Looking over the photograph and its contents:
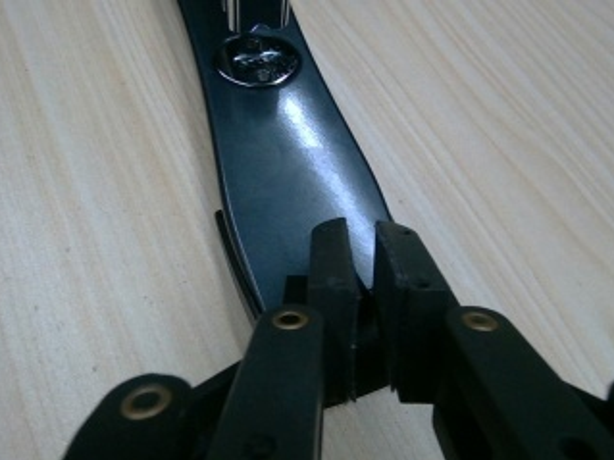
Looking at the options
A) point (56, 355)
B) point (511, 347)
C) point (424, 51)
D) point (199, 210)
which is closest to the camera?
point (511, 347)

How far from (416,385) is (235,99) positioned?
10.2cm

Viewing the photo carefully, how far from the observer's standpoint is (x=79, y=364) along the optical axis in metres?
0.112

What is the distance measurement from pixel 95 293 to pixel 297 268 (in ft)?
0.189

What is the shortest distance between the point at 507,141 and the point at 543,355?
8.1cm

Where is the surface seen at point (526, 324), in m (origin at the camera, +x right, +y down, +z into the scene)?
(0.071, 0.030, 0.131)

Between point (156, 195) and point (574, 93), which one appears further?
point (574, 93)

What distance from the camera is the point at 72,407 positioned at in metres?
0.108

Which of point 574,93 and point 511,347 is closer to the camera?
point 511,347

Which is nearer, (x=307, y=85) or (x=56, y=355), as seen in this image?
(x=56, y=355)

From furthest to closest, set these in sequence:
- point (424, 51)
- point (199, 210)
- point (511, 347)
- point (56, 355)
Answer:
point (424, 51)
point (199, 210)
point (56, 355)
point (511, 347)

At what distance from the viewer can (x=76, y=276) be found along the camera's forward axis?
121mm

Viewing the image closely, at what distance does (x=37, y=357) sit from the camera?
0.365ft

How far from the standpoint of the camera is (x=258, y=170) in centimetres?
12.5

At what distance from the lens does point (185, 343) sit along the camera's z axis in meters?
0.117

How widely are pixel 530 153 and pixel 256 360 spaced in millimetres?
146

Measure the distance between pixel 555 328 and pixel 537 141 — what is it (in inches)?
2.95

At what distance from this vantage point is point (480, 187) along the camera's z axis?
0.150m

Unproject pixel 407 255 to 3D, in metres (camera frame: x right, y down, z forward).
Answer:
(0.020, 0.005, 0.082)

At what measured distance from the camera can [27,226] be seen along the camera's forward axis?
0.125 m

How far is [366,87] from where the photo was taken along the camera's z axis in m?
0.162

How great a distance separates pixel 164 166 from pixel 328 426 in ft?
0.306

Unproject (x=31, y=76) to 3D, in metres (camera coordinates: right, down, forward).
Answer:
(-0.093, -0.052, 0.145)
